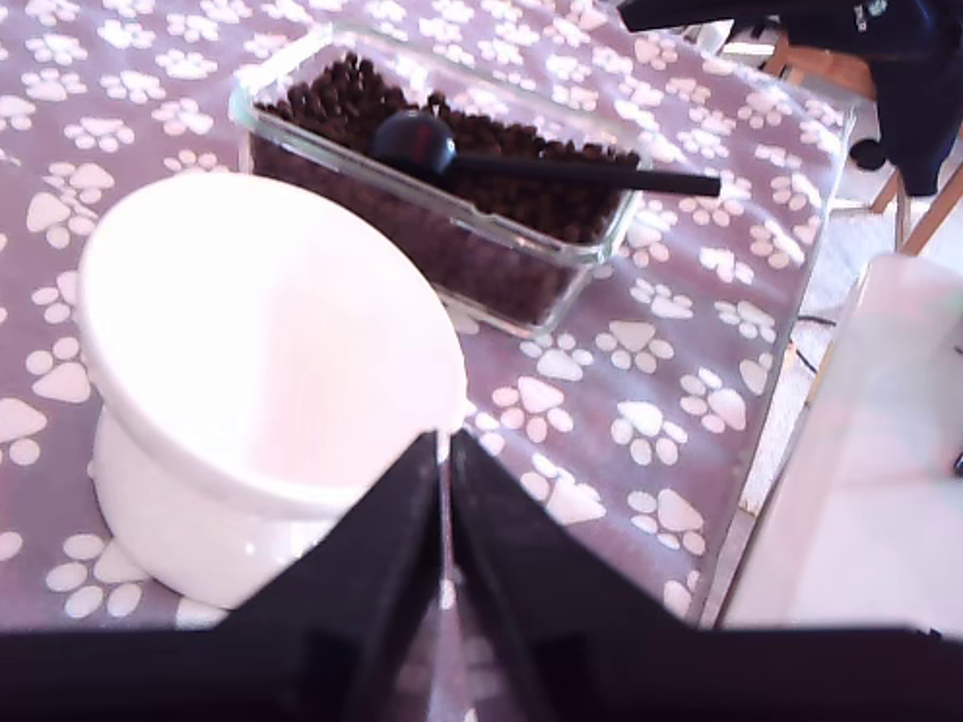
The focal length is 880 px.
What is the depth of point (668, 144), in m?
0.566
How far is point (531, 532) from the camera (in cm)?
9.8
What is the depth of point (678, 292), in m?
0.448
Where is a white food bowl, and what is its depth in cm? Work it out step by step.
Pixel: (272, 352)
Edges: (93, 474), (383, 236)
Size in pixels = sqrt((383 - 93)^2 + (474 - 236)^2) = 375 px
Real size: about 13.1 cm
Depth = focal length * real size / size in pixels = 880 * 13.1 / 375 = 30.7 cm
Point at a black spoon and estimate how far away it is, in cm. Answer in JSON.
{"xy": [414, 140], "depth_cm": 40.2}
